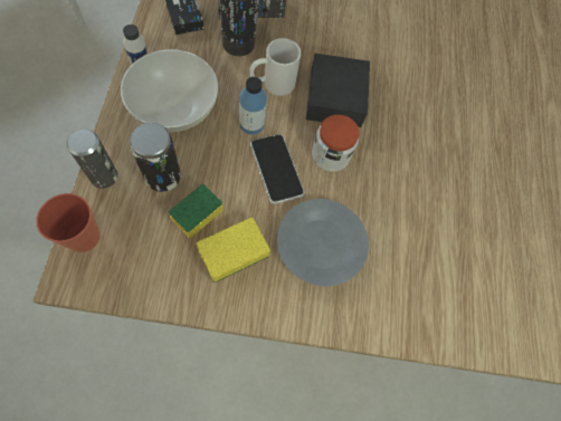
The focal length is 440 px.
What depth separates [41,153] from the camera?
1.51 metres

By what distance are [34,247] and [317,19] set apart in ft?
3.63

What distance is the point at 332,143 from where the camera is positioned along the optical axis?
0.81m

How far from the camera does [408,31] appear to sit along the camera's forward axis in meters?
1.07

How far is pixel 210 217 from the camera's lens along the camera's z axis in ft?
2.67

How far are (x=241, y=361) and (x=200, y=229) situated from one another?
0.64 m

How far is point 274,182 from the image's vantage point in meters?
0.86

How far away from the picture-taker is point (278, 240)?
804 millimetres

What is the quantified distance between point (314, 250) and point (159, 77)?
49.4 centimetres

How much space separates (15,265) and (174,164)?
35.24 inches

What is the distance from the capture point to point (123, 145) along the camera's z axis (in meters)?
0.88

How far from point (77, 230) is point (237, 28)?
52.2 cm

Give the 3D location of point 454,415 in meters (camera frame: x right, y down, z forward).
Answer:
(0.514, 0.609, 1.299)

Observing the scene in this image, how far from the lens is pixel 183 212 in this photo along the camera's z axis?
79.3 centimetres

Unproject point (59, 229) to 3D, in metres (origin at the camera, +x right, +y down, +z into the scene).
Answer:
(-0.393, 0.034, 0.767)

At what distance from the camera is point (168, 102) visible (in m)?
0.92

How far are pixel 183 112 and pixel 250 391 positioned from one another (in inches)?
32.67

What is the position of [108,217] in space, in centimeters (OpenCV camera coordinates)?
(-32.5, 1.3, 81.6)
